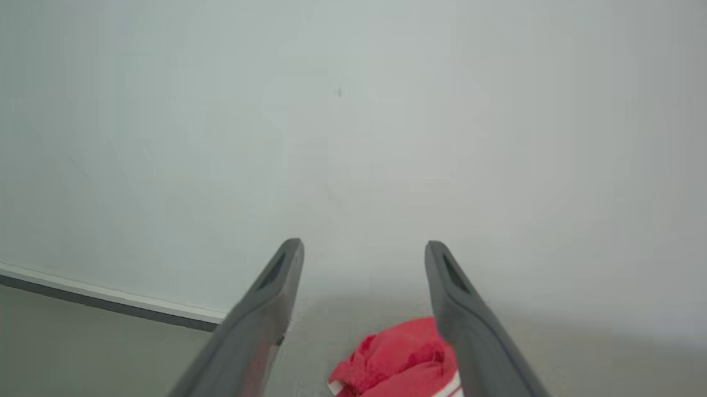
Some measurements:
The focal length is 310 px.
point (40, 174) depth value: 531 mm.
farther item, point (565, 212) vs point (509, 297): Point (509, 297).
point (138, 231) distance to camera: 593 mm.
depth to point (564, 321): 657 mm.
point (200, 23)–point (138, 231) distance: 404 mm.
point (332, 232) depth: 573 mm.
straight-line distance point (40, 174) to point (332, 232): 507 mm.
